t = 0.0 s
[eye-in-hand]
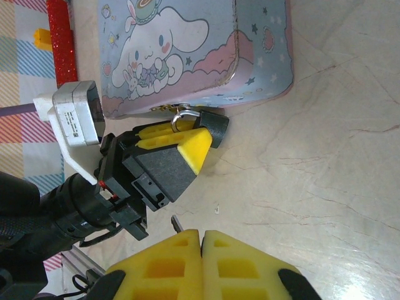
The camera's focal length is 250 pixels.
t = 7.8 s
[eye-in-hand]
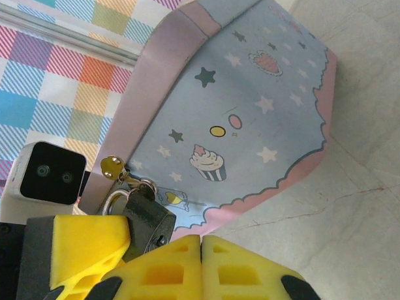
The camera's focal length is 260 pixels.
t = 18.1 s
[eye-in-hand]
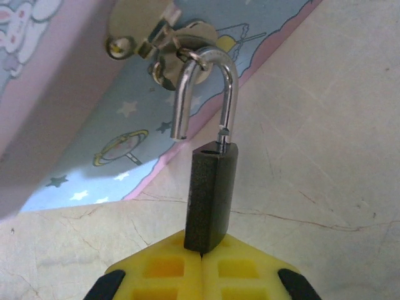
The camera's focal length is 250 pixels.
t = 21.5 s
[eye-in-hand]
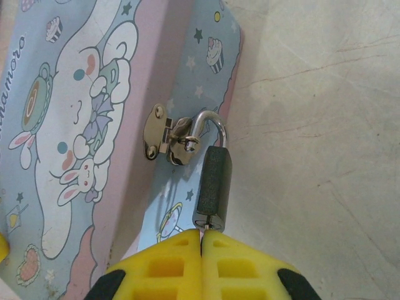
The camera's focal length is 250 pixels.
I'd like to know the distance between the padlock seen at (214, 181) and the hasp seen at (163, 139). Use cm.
approx. 2.6 centimeters
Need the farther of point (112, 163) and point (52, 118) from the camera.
point (52, 118)
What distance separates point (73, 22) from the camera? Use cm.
approx. 11.6 centimeters
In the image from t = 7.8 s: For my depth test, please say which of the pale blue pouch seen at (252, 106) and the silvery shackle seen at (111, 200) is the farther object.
the silvery shackle
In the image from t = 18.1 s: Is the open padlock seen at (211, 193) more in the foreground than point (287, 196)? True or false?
true
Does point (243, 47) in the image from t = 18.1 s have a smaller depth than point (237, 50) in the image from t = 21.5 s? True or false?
true
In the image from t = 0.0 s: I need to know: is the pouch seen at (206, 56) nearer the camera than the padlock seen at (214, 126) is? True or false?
true
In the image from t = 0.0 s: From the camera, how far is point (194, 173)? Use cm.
approx. 21.5 centimeters
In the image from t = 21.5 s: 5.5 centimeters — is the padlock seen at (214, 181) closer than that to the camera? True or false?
false
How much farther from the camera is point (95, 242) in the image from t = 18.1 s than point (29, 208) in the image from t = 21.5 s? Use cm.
2.6 centimeters
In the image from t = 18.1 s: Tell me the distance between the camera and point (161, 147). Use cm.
approx. 10.8 centimeters
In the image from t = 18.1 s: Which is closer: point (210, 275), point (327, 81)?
point (210, 275)
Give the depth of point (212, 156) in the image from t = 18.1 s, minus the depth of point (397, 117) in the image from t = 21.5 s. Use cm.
-4.3 centimeters
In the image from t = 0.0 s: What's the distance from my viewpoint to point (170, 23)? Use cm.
approx. 17.1 centimeters
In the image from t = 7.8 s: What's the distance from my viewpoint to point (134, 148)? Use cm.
approx. 12.8 centimeters
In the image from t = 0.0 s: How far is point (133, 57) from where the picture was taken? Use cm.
approx. 21.0 centimeters
